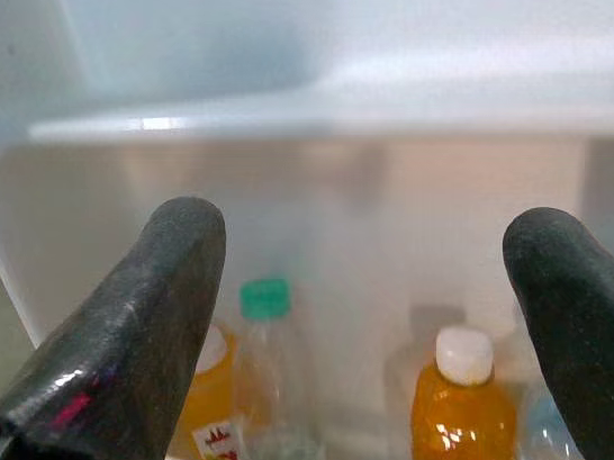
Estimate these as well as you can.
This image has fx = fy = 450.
So the gripper opens to 0.05 m. Is the white cap located at (463,349) narrow enough for it? Return JSON.
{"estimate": true}
Toward which side of the image, left or right, must the orange juice bottle move to be horizontally centred? Return JSON.
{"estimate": "left"}
In which horizontal direction must the white cap located at (463,349) be translated to be centred in the frame? Return JSON.
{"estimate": "left"}
